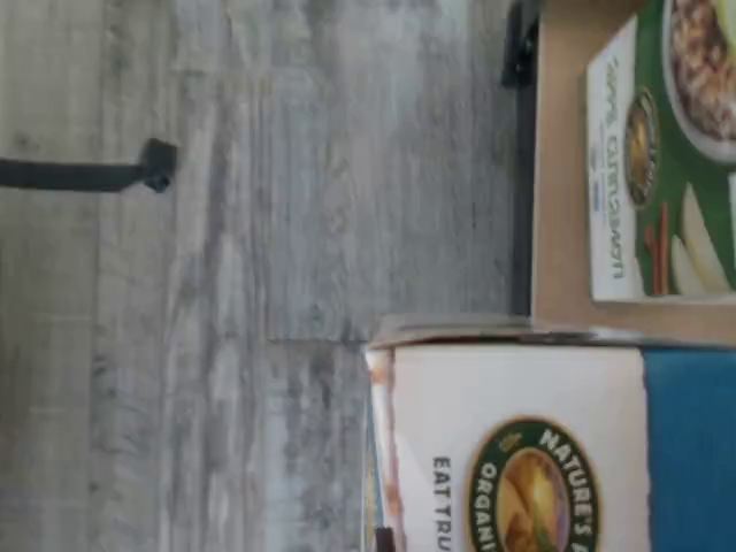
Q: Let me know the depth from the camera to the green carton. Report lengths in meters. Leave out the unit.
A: 0.269
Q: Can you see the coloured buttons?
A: No.
